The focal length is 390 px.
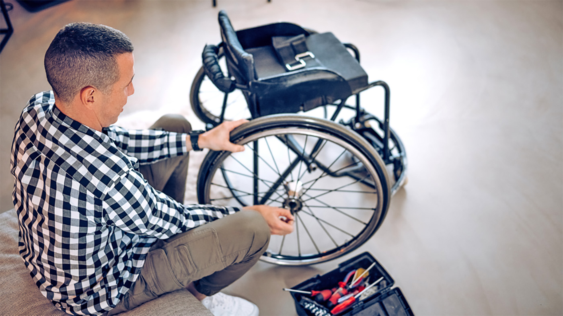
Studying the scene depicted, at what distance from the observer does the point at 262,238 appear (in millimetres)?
1256

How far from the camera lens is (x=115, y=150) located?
40.3 inches

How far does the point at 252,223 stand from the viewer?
4.07 ft

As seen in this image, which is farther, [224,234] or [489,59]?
[489,59]

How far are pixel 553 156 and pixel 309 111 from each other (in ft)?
4.46

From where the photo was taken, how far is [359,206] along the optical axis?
1.93 metres

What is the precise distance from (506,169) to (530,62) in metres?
1.05

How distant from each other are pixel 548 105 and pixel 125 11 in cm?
308

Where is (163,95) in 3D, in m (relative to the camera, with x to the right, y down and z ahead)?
(-0.76, -0.40, 2.48)

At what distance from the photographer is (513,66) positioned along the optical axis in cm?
260

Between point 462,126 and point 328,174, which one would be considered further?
point 462,126

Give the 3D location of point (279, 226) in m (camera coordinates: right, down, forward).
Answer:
(-0.01, 0.23, 1.31)

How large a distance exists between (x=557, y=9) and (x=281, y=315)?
3200 mm

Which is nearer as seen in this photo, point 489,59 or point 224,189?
point 224,189

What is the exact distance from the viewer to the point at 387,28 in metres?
2.97

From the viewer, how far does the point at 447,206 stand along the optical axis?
6.19 ft

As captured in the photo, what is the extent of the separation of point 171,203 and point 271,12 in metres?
2.40

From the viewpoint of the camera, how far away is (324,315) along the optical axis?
1374mm

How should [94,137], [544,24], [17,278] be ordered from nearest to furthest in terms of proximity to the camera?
[94,137] < [17,278] < [544,24]

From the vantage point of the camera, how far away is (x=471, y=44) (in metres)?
2.79

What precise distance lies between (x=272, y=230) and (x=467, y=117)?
5.14ft

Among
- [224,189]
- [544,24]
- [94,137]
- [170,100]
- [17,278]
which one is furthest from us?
[544,24]

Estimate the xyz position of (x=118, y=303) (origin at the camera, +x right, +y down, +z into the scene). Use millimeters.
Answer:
(-495, 442, 1169)
